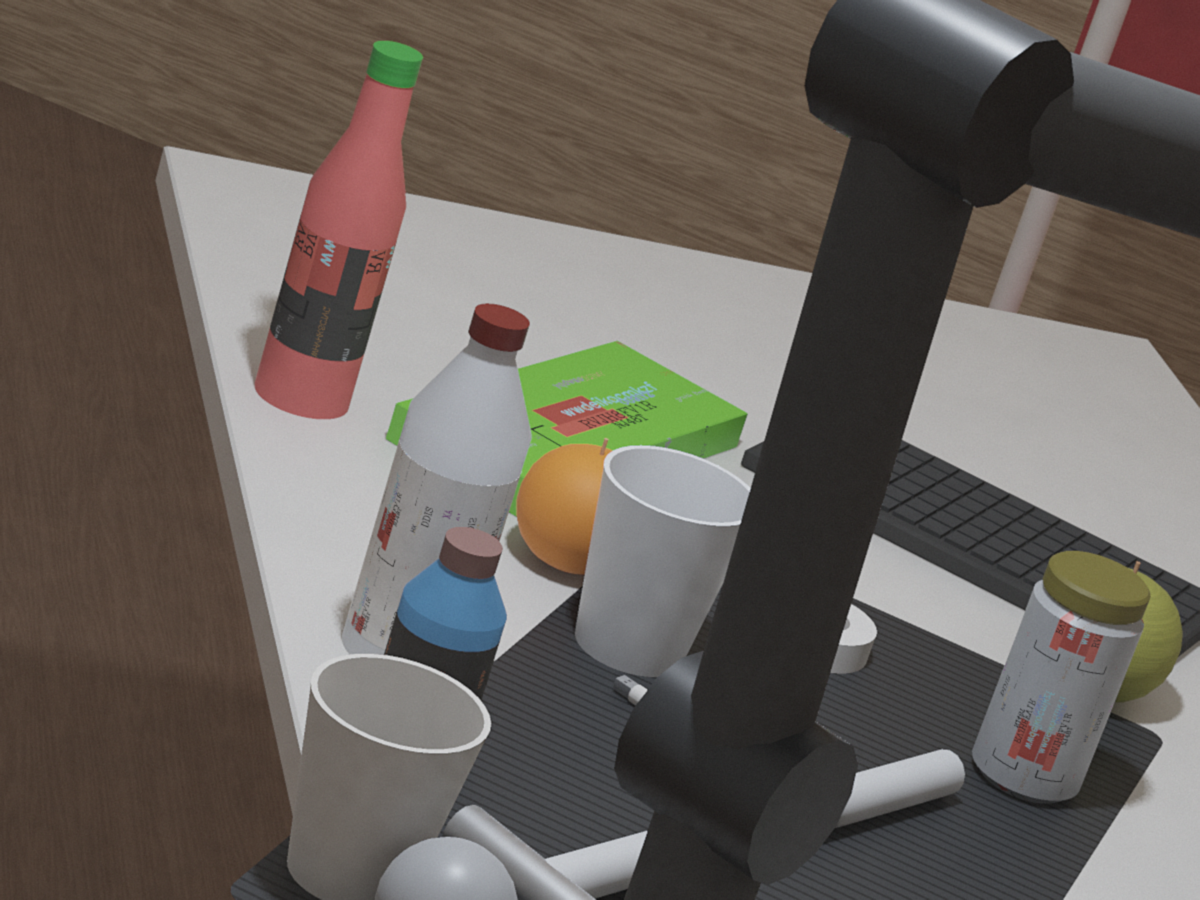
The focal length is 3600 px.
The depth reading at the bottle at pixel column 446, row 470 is 1.87 metres.
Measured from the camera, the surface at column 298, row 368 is 2.18 metres away.
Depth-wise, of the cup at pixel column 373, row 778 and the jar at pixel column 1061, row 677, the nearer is the cup.
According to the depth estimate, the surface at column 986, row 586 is 2.24 metres from the camera.
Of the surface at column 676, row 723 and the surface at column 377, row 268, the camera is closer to the surface at column 676, row 723.
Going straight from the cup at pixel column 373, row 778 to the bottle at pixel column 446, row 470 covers 0.25 metres.
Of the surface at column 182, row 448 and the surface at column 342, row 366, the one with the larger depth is the surface at column 182, row 448.
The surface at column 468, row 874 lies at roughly 1.64 metres from the camera.
